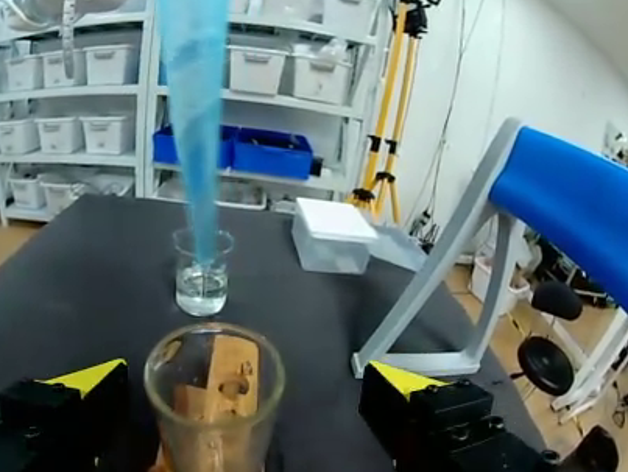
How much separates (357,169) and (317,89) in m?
0.492

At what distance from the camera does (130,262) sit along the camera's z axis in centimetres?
39.5

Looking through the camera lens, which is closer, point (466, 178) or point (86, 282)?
point (86, 282)

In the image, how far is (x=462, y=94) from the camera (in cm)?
223.3

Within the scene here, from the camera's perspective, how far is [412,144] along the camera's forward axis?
7.664 feet

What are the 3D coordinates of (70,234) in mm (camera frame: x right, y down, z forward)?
(-381, -7, 418)

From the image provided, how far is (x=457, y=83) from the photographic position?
2180 mm

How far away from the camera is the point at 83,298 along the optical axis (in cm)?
30.8

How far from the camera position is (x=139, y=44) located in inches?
65.32

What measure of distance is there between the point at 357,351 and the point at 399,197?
229.9 centimetres

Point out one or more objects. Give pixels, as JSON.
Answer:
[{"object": "test tube", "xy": [211, 461]}]

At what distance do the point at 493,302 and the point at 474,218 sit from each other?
0.113 metres

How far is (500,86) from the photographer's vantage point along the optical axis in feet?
7.353

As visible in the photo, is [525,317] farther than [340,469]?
Yes

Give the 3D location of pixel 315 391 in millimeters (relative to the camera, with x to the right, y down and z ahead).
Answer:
(6, 145, 284)

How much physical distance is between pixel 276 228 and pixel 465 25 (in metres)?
2.510

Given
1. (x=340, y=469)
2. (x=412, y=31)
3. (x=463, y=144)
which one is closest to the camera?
(x=340, y=469)

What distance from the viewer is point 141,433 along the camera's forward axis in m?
0.197
